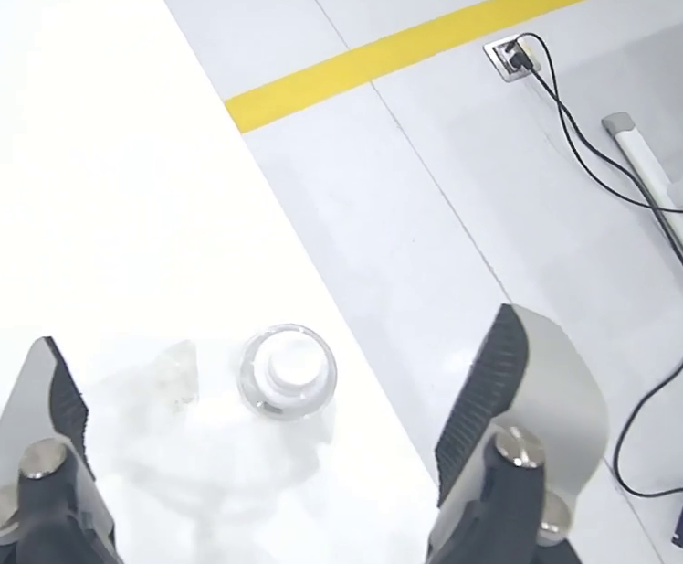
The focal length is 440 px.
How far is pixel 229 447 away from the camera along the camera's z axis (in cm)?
23.9

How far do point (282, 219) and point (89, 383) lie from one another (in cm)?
14.9

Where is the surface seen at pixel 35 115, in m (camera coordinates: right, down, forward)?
(-0.202, -0.108, 0.266)

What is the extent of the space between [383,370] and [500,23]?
3.106ft

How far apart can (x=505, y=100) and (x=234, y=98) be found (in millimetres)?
639

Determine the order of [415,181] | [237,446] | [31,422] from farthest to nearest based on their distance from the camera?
[415,181], [237,446], [31,422]

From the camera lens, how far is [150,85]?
28.5 centimetres

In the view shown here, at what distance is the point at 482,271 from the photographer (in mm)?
942

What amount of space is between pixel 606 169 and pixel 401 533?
1093 mm

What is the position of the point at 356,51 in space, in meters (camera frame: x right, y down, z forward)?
(0.032, -0.531, 1.047)

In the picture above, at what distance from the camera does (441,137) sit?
3.340ft

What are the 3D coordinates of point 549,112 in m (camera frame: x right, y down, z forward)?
(0.493, -0.394, 1.097)

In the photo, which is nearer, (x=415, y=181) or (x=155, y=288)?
(x=155, y=288)

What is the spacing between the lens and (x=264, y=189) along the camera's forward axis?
0.280m

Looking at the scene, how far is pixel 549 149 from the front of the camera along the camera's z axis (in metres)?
1.064

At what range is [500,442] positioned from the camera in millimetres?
80

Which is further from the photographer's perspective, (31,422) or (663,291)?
(663,291)

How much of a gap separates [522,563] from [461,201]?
3.158 ft

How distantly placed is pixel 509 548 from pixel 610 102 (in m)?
1.350

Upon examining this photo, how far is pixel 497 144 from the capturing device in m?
1.040

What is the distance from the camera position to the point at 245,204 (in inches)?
10.84

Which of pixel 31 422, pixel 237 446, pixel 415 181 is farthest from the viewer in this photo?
pixel 415 181

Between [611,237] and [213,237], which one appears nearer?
[213,237]
